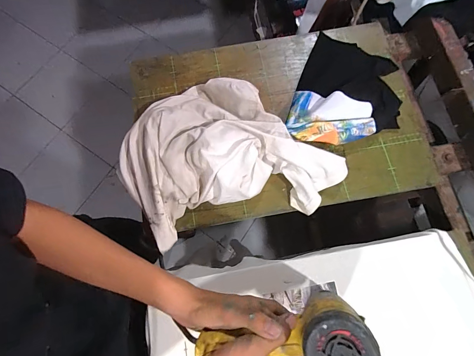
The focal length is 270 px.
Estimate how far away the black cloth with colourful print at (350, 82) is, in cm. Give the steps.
Opposite edges: (291, 102), (401, 102)
Physical span ≈ 23.1 cm
Span in the image = 401 - 291 = 110 px
Depth = focal length · physical span / span in the image = 270 · 23.1 / 110 = 56.7 cm
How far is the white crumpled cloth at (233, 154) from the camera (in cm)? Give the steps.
Opposite edges: (142, 210), (343, 157)
Physical span ≈ 38.9 cm
Span in the image = √((343 - 142)² + (210 - 157)²) = 208 px
Depth = focal length · physical span / span in the image = 270 · 38.9 / 208 = 50.5 cm
